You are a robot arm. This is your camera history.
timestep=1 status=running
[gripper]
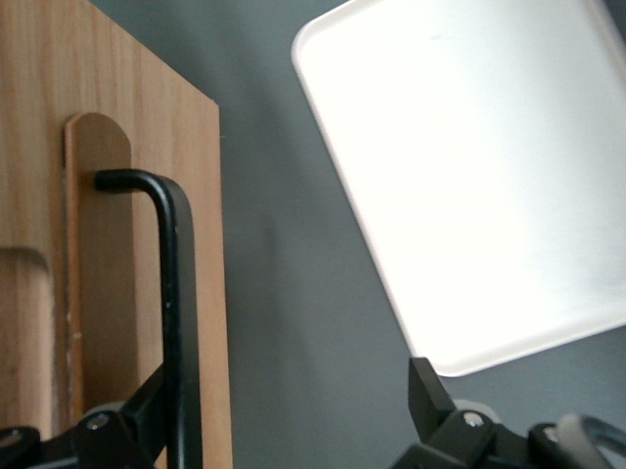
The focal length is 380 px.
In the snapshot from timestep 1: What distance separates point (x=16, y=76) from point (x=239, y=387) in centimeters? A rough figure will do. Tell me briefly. About 38cm.
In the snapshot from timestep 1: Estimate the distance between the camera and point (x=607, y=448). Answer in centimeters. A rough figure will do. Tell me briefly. 26cm, roughly.
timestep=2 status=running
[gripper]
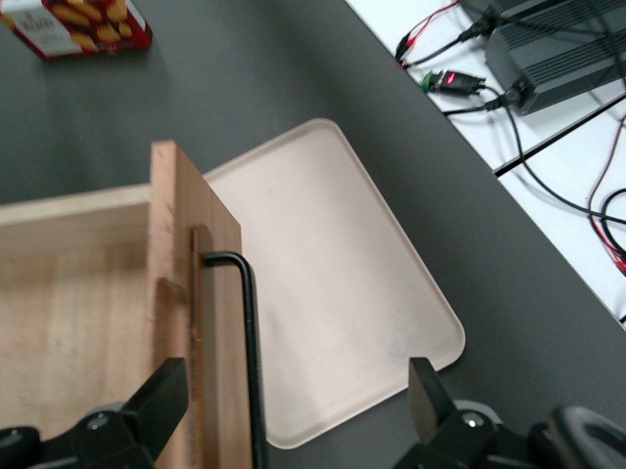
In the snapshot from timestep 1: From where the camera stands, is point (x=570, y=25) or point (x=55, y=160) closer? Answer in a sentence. The nearer one is point (x=55, y=160).
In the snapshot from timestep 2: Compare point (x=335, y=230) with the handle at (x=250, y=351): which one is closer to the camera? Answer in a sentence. The handle at (x=250, y=351) sits closer.
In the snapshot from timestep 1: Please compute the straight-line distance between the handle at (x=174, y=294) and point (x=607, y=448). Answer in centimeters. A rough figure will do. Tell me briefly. Around 32cm.
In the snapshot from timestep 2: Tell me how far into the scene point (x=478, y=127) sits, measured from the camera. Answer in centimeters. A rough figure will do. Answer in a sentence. It's about 54cm away.
